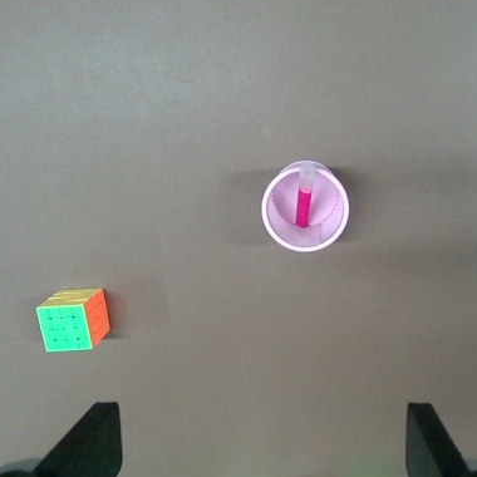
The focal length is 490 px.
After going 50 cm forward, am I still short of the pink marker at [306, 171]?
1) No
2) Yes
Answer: 1
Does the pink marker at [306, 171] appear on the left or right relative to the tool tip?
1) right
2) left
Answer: 1
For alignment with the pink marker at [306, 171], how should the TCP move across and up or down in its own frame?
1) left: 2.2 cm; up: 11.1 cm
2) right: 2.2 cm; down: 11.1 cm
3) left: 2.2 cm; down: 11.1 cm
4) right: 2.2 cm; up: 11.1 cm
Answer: 4
